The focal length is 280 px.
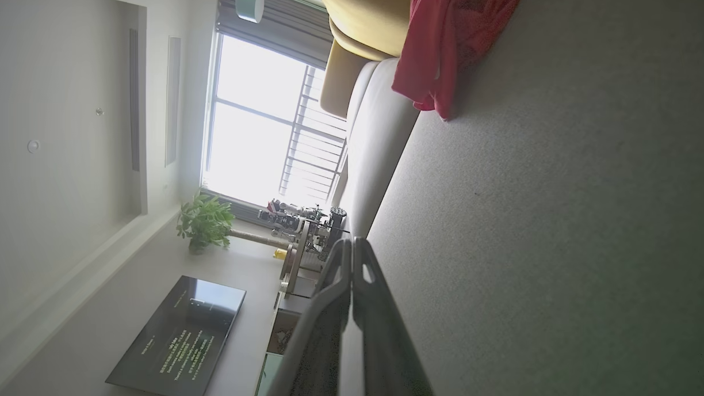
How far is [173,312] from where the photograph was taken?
8.970 feet

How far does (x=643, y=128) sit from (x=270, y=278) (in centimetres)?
376.7

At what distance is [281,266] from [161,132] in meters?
2.218

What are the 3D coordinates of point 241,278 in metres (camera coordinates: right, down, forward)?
(-1.369, 0.998, 3.431)

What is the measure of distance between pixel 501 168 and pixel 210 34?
419.8cm

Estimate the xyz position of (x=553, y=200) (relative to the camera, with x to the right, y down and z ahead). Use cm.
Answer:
(11.1, 0.1, 15.7)

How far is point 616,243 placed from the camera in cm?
12.3

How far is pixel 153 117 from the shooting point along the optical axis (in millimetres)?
3223

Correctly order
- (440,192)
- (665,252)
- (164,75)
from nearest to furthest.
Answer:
(665,252) < (440,192) < (164,75)

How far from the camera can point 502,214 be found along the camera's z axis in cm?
18.9

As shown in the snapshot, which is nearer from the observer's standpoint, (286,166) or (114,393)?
(114,393)

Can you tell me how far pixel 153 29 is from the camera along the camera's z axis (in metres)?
2.823

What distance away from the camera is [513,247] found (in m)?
0.172

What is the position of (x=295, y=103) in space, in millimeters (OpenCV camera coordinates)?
(-782, -1302, 4064)

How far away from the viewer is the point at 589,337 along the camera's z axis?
0.123m

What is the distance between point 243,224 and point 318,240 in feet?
4.561

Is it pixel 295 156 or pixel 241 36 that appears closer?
pixel 241 36

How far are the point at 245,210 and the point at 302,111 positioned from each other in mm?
1730

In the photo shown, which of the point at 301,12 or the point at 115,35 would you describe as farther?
the point at 301,12

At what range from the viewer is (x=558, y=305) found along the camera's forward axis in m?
0.140

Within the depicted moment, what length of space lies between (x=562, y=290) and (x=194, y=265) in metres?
3.954

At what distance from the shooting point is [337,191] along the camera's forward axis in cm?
432.1

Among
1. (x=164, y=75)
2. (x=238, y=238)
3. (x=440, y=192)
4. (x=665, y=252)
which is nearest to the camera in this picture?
(x=665, y=252)
